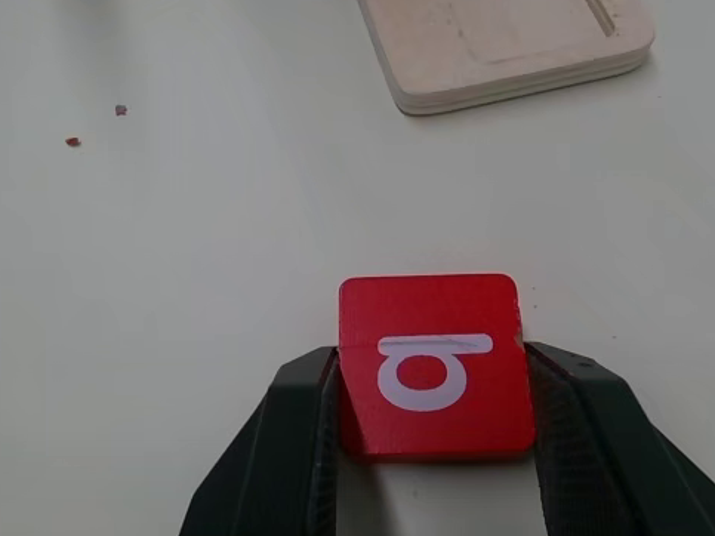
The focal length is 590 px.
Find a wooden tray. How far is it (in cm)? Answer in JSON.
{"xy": [471, 28], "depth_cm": 13.8}
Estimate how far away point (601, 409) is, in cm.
7.2
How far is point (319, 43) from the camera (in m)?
0.145
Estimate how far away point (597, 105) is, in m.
0.136
